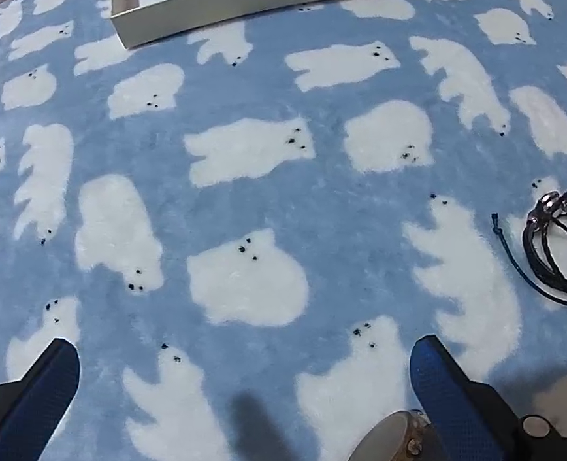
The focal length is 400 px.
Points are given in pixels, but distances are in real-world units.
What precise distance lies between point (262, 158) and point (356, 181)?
5.5 centimetres

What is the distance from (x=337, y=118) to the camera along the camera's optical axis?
0.24 meters

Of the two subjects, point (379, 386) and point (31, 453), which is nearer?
point (31, 453)

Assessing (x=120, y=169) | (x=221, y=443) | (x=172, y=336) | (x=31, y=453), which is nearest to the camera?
(x=31, y=453)

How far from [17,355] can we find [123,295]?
0.08 metres

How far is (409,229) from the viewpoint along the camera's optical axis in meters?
0.21

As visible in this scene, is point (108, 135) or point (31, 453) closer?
point (31, 453)

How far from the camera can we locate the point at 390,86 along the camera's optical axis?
0.25m

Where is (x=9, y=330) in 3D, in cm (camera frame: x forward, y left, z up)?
(19.2, 16.0, -6.0)

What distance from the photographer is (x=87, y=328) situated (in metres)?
0.19

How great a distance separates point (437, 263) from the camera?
0.646ft

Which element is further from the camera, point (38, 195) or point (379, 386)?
point (38, 195)

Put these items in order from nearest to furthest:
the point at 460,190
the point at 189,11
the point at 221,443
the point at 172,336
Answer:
the point at 221,443
the point at 172,336
the point at 460,190
the point at 189,11

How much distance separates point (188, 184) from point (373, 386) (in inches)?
5.81

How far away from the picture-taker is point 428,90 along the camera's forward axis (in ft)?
0.81

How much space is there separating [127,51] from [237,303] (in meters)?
0.22

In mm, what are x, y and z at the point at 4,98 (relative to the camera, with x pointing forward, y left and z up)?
(274, 237, 116)

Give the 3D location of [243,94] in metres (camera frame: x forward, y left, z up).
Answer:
(0.252, 0.025, 0.089)

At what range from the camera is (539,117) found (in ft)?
0.77

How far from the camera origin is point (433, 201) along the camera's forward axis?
212 millimetres

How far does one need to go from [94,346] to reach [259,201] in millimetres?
119

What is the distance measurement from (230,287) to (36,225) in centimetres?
13.4

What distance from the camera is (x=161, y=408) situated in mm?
175
